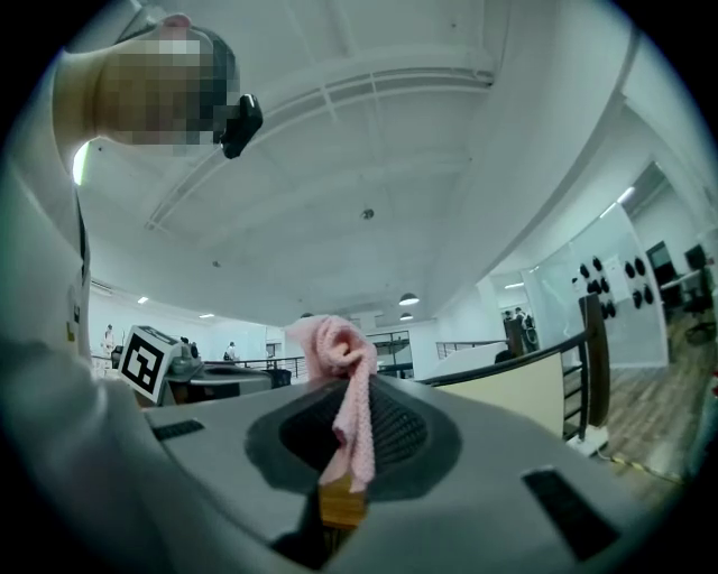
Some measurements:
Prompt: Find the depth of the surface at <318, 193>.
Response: 252.5 cm

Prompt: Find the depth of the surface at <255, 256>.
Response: 370.7 cm

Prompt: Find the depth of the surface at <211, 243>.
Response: 300.5 cm

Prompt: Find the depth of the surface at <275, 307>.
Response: 487.6 cm

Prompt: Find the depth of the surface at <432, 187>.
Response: 257.8 cm

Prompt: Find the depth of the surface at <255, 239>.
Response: 320.1 cm

